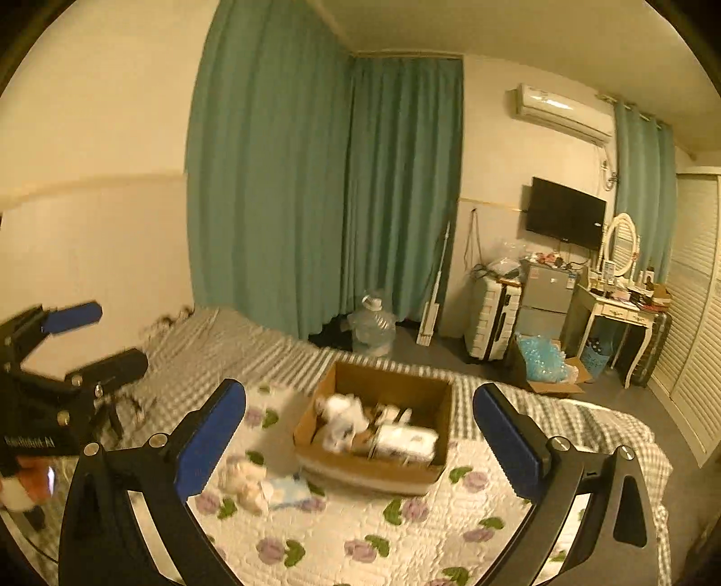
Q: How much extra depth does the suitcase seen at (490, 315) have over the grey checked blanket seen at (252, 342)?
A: 101 cm
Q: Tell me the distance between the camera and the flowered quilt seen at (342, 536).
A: 30 cm
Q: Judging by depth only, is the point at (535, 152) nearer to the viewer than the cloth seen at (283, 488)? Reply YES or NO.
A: NO
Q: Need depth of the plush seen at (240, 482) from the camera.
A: 32 cm
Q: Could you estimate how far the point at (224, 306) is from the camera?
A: 113 cm
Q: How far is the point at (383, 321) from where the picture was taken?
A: 176 cm
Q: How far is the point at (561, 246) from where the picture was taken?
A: 176 cm
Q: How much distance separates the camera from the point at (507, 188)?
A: 181 cm
